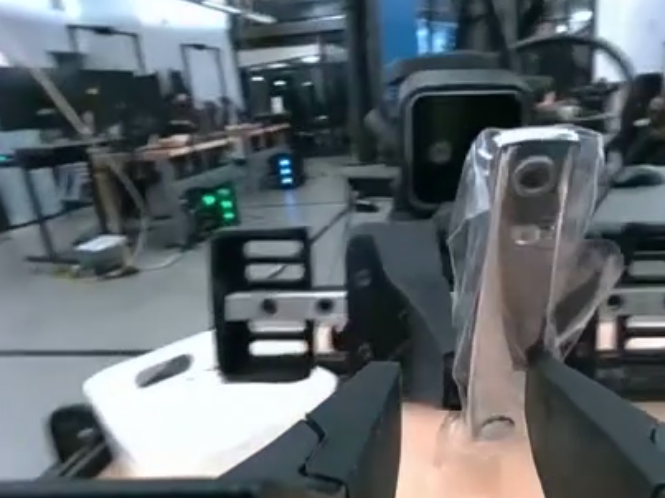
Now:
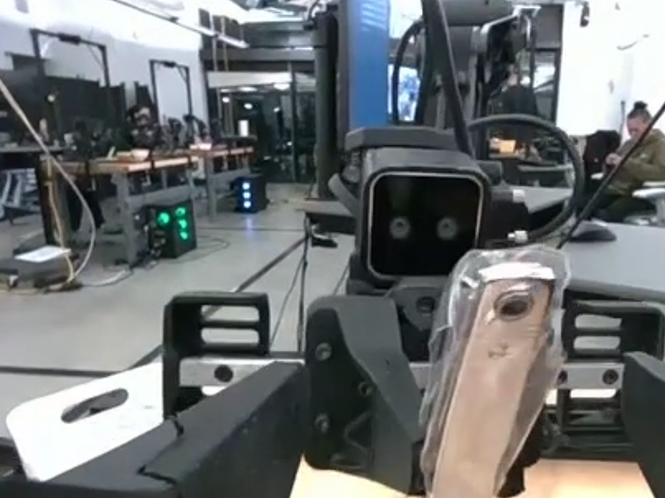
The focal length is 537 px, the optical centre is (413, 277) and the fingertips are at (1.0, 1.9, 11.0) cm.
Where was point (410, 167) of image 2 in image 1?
[447, 85]
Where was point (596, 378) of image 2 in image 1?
[655, 303]
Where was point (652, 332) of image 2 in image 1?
out of view
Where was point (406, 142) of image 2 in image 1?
[443, 65]
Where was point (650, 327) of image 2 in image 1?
out of view
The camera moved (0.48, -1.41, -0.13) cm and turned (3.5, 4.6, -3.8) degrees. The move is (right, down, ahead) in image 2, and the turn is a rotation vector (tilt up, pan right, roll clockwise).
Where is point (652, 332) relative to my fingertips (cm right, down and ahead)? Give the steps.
Match in image 1: out of view, so can't triangulate
Estimated depth ≈ 21.0 cm
Right of the camera = (x − centre x) × depth / focal length = (652 − 413) × 21.0 / 537 = 9.3 cm
Down from the camera = (y − centre y) × depth / focal length = (332 − 277) × 21.0 / 537 = 2.2 cm
Offset = (right, down, depth) − fingertips = (9.3, 2.2, 21.0) − (1.0, 1.9, 11.0) = (8.3, 0.3, 10.0) cm
Between the fingers? no
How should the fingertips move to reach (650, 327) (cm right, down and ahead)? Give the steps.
Match in image 1: out of view, so can't triangulate
Estimated depth ≈ 21.1 cm
Right of the camera = (x − centre x) × depth / focal length = (650 − 413) × 21.1 / 537 = 9.3 cm
Down from the camera = (y − centre y) × depth / focal length = (327 − 277) × 21.1 / 537 = 2.0 cm
Offset = (right, down, depth) − fingertips = (9.3, 2.0, 21.1) − (1.0, 1.9, 11.0) = (8.3, 0.1, 10.1) cm
Between the fingers? no
